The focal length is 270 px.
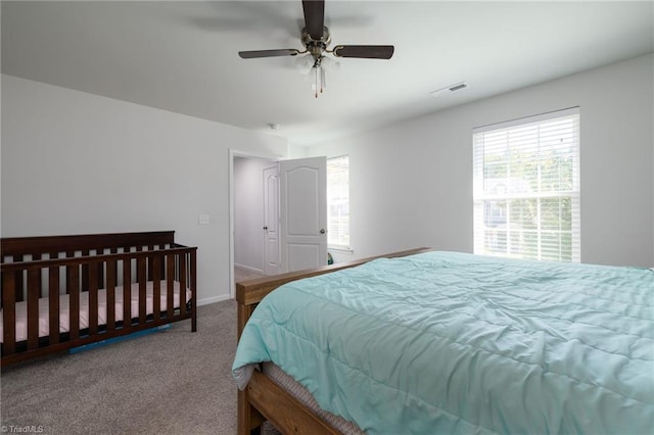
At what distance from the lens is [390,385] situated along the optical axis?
0.79m

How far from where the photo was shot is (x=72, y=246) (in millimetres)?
2666

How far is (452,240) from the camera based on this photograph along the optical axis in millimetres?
3322

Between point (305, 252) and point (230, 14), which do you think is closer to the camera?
point (230, 14)

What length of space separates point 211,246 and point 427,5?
11.3 ft

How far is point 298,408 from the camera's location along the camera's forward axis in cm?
107

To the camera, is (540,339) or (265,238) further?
(265,238)

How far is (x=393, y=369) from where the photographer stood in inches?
31.2

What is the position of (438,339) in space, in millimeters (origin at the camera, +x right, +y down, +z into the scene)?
(328, 358, 791)

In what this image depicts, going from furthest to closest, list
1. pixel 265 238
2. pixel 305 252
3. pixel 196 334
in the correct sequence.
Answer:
pixel 265 238
pixel 305 252
pixel 196 334

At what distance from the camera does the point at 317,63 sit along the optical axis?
1.95m

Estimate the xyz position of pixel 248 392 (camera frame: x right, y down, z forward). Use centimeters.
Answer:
(-38, 85, 131)

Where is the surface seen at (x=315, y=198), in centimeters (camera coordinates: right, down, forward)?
(-17, -27, 392)

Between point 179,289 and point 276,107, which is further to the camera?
point 276,107

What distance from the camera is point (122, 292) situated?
2.58m

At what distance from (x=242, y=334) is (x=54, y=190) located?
2.78m

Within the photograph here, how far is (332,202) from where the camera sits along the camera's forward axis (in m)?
4.90

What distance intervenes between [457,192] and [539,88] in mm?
1264

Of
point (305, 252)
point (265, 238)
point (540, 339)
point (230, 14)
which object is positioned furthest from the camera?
point (265, 238)

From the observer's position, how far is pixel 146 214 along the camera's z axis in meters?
3.18

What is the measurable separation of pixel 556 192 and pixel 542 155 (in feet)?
1.30

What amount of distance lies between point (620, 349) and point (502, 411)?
0.39 m

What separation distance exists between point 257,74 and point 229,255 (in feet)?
8.00
